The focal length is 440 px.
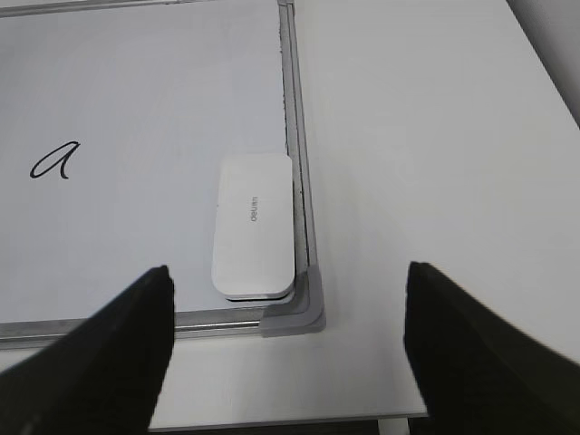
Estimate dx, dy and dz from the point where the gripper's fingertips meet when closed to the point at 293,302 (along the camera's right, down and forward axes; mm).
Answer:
(2, 50, 212)

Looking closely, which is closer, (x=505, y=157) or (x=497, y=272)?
(x=497, y=272)

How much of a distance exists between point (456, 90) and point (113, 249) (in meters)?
0.378

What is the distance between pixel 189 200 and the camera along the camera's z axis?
0.402 m

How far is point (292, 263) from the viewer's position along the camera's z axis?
33.6 cm

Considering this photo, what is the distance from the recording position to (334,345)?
0.325 meters

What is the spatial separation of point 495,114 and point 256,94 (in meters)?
0.248

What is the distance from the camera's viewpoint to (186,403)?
30.6cm

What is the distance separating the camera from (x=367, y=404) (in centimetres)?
30.2

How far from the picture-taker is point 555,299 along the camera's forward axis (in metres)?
0.338

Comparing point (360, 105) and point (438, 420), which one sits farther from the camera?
point (360, 105)

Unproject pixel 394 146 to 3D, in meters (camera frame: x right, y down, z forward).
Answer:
(0.100, -0.054, 0.436)

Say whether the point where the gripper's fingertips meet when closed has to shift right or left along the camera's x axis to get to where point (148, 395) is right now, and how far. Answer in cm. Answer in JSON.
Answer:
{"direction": "left", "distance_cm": 3.1}

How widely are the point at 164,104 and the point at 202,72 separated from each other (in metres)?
0.063

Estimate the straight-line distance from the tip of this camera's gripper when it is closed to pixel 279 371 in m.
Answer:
0.217

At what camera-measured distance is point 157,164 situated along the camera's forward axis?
16.93 inches

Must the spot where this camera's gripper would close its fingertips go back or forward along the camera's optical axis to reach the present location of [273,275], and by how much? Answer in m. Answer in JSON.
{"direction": "forward", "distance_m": 0.210}

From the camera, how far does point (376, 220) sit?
386mm

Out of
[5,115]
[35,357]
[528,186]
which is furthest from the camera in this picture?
[5,115]

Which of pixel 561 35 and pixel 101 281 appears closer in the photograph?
pixel 101 281

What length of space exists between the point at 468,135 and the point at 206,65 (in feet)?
0.976

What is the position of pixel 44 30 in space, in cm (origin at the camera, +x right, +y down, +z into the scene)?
(-31.5, -21.7, 57.1)

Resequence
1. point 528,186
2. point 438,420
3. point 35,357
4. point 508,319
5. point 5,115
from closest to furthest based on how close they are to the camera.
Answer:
point 35,357, point 438,420, point 508,319, point 528,186, point 5,115

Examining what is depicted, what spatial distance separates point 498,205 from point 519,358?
0.347 m

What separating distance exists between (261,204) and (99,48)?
1.078 feet

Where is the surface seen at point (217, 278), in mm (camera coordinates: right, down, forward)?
(-55, 57, 329)

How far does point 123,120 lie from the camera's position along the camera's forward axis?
0.468 meters
